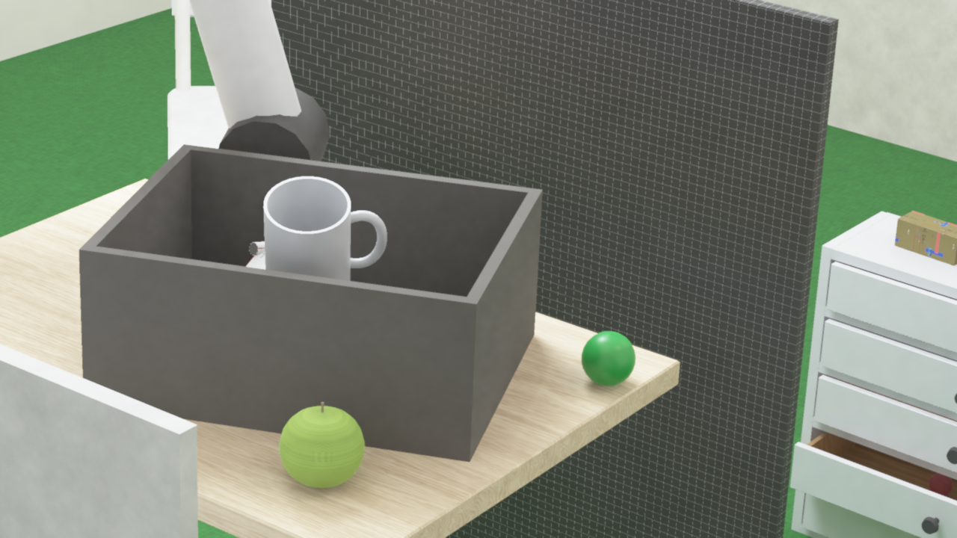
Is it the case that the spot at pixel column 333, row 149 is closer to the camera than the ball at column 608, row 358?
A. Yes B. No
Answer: B
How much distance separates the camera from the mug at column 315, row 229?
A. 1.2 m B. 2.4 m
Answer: B
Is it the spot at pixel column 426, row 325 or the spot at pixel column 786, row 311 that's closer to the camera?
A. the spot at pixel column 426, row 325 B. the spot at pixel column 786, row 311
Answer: A
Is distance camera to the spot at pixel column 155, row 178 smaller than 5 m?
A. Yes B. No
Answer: A
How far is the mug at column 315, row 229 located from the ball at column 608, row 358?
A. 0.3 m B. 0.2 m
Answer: A
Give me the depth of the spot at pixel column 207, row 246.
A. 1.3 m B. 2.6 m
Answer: B
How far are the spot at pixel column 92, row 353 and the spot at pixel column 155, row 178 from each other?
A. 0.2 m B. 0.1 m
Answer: A
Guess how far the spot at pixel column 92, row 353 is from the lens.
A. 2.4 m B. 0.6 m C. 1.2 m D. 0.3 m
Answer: A
